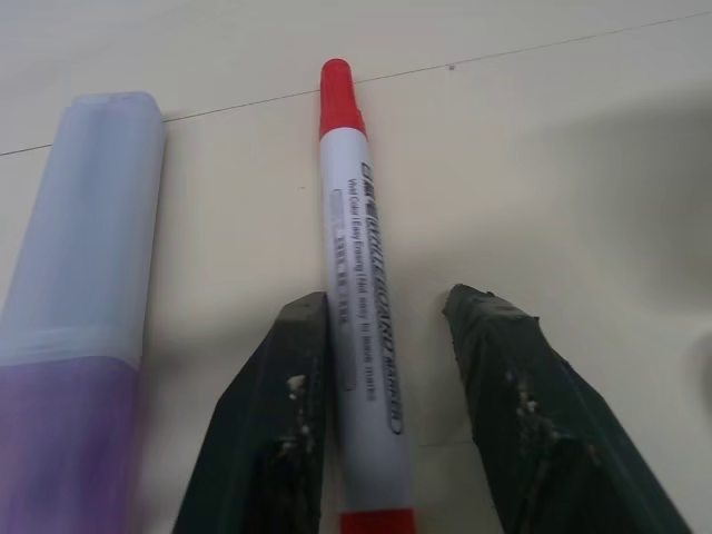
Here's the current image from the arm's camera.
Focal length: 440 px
Does pixel [364, 170] lie farther from the camera than pixel [424, 463]? Answer yes or no.
Answer: Yes.
Range to pixel [80, 486] (inches)? Use a full sentence.
Answer: From the look of it, pixel [80, 486] is 2.9 in from the camera.
Does the red marker near [362, 302] appear deeper in the image than pixel [384, 231]? Answer yes or no.
Answer: No.
Please report the distance between the lens and pixel [622, 285]. Use inches. Use a full sentence.
Answer: The estimated depth of pixel [622, 285] from the camera is 4.2 in.
From the camera, how far is pixel [402, 399] (inches)? Use a full sentence.
Answer: Pixel [402, 399] lies at roughly 3.7 in from the camera.
What is the depth value of pixel [448, 228] (inches)? Use a full sentence.
Answer: Pixel [448, 228] lies at roughly 4.6 in from the camera.
distance from pixel [384, 231] to the red marker near [362, 302] (inches)? Use a full sentence.
Answer: In the real scene, pixel [384, 231] and the red marker near [362, 302] are separated by 1.1 in, point to point.
Find the real distance, not the image one, between pixel [402, 399] and pixel [448, 228]. Use inches. Use a full sentence.
Answer: The distance from pixel [402, 399] to pixel [448, 228] is 1.8 in.
